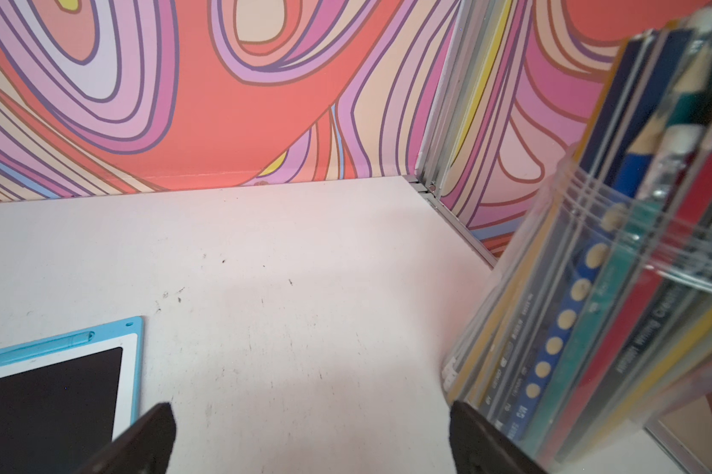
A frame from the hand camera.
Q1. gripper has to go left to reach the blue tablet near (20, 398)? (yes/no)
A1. yes

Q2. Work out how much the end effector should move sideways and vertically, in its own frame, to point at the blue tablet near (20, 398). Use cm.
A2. It's 18.9cm to the left and 6.7cm down in the gripper's frame.

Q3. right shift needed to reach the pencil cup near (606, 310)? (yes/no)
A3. yes

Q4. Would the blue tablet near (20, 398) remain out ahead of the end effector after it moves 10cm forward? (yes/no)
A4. no

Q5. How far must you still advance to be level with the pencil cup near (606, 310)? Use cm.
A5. Roughly 2.7cm ahead of the tips.

